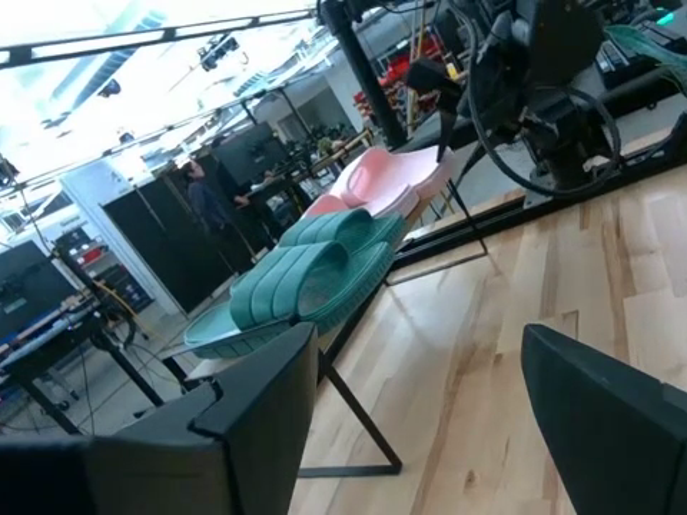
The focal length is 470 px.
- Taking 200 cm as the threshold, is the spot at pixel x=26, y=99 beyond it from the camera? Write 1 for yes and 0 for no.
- 1
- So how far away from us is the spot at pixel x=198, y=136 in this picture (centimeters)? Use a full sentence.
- The distance from the camera to the spot at pixel x=198, y=136 is 495.1 cm.
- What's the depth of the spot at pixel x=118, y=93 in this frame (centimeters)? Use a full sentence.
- The spot at pixel x=118, y=93 is at a depth of 467.1 cm.
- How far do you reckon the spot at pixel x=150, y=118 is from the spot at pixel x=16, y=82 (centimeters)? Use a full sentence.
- In the real scene, the spot at pixel x=150, y=118 and the spot at pixel x=16, y=82 are separated by 107.9 cm, point to point.
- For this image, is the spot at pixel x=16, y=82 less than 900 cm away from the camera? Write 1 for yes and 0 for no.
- 1
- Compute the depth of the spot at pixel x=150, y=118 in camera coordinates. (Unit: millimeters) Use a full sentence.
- In this image, the depth of the spot at pixel x=150, y=118 is roughly 4805 mm.
